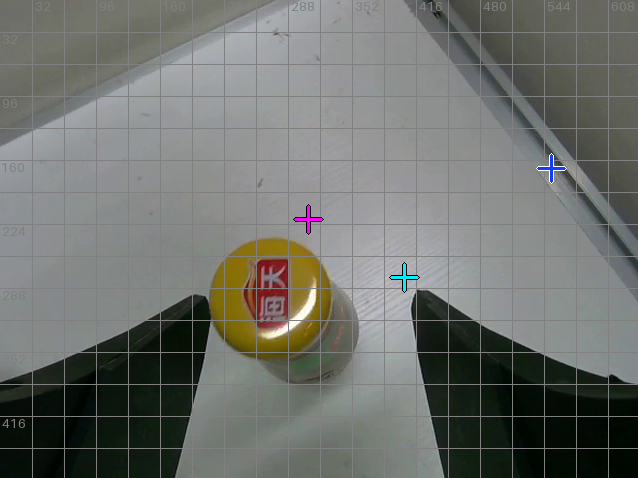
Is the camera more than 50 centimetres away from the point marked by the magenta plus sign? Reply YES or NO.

NO

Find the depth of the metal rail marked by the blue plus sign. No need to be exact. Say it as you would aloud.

Thirty-three centimetres

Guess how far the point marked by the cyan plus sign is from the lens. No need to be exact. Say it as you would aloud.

Thirty-one centimetres

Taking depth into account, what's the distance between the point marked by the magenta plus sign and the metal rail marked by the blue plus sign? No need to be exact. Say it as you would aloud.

Nineteen centimetres

